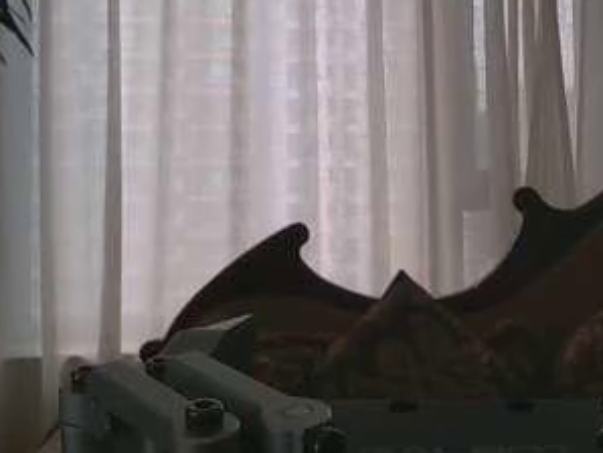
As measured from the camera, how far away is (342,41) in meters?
2.389

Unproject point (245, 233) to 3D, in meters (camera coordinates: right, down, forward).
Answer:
(-0.161, 0.016, 2.408)

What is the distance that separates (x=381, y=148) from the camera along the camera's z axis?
241.2cm

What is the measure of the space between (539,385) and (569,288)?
0.918ft

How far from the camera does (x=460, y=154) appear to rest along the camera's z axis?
2.418 meters

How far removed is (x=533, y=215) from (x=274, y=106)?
2.949ft

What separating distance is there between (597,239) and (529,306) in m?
0.234

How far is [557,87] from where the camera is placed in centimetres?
240.2

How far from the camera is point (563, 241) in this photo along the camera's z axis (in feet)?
6.072

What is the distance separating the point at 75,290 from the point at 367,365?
1199 mm

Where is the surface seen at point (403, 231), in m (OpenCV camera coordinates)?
(0.313, 0.013, 2.428)

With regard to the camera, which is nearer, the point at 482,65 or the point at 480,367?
the point at 480,367

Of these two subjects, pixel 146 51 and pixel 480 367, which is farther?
pixel 146 51

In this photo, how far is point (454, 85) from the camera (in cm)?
240.5

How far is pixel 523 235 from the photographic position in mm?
1860

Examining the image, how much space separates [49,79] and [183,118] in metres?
0.395

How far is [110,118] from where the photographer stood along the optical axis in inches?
93.98

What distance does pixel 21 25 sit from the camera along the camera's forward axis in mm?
2348

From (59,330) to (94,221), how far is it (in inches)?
12.83

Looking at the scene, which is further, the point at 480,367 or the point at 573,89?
the point at 573,89

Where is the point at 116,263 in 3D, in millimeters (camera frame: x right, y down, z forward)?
(-532, 102, 2413)
